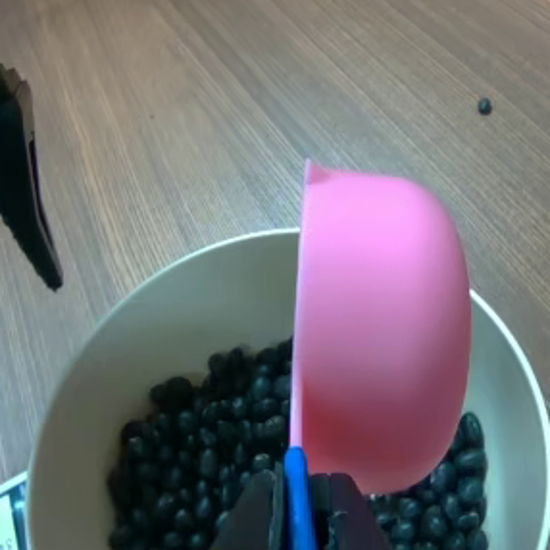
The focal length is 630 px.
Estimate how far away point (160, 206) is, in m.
0.406
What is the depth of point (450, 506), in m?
0.220
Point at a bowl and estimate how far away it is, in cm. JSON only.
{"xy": [216, 304], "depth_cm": 26.1}
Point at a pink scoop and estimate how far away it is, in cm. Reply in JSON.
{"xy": [381, 306], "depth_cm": 12.2}
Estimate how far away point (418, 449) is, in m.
0.126
